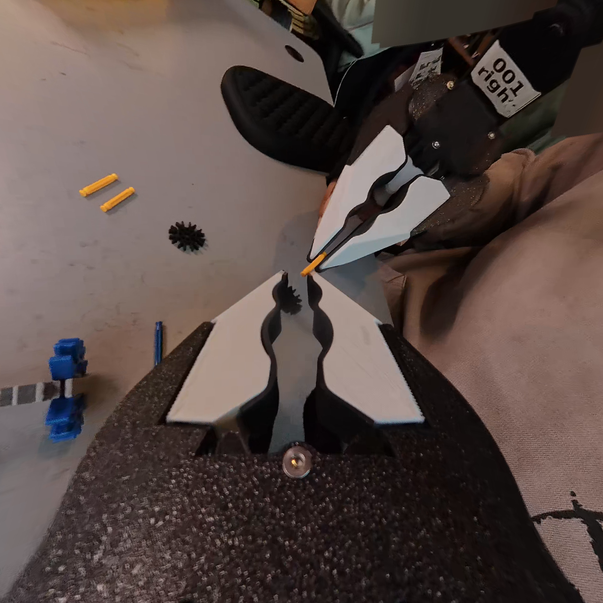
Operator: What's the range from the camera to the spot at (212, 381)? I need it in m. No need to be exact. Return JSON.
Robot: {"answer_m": 0.07}
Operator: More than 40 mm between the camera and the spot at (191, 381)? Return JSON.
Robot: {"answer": true}
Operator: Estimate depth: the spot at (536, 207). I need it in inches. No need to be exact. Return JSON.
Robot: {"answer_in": 10}
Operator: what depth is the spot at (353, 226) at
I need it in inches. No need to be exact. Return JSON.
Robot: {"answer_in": 11}
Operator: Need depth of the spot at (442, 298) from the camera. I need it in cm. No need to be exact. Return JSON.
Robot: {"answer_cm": 26}
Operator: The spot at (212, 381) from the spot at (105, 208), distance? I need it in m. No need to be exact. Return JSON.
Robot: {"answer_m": 0.15}
